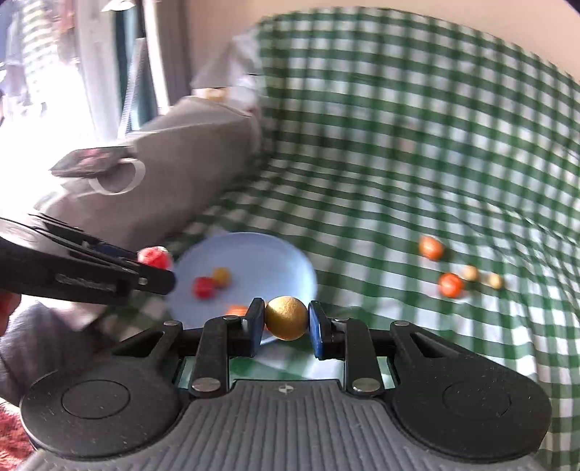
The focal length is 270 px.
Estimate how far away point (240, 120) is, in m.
0.52
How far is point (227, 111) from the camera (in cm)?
52.7
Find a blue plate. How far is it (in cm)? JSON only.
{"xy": [254, 254], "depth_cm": 41.1}
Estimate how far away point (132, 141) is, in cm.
38.3
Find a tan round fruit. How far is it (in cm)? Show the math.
Pixel: (286, 318)
Opposite edges: (286, 296), (286, 341)
Size in pixels = 341 - 296 = 45 px
Real size: about 2.2 cm
Depth = focal length * real size / size in pixels = 270 * 2.2 / 45 = 13.2 cm
